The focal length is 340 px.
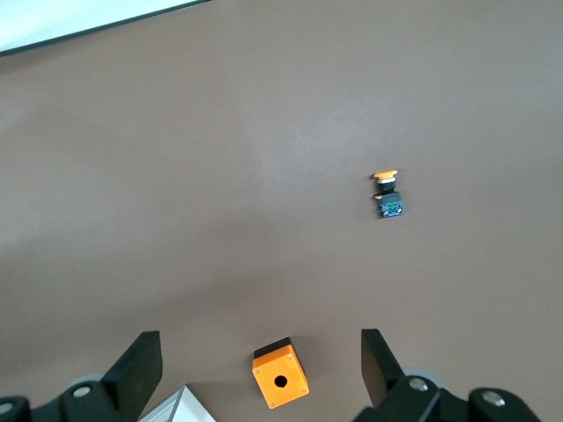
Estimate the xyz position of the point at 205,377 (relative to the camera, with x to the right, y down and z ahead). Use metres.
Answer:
(-0.143, 0.303, 0.619)

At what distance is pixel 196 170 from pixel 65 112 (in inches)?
9.47

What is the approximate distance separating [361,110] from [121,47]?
417 mm

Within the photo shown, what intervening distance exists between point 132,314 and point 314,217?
36.8 centimetres

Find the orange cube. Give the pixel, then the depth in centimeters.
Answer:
(281, 385), 56.5 centimeters

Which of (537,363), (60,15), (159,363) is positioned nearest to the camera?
(159,363)

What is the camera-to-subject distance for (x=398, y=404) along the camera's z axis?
0.310ft

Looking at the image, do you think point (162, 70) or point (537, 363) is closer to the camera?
point (162, 70)

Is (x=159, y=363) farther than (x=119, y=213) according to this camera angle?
No

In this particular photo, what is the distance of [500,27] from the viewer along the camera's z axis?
57.6 centimetres

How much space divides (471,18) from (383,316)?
538 mm

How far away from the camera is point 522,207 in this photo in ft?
1.990

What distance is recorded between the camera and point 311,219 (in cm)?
59.9

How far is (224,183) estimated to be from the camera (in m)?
0.589

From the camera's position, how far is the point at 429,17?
1.875ft

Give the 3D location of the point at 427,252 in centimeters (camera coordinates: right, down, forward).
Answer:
(25.8, 7.3, 61.0)

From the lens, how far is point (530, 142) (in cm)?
59.6

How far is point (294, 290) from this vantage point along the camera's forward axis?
609mm
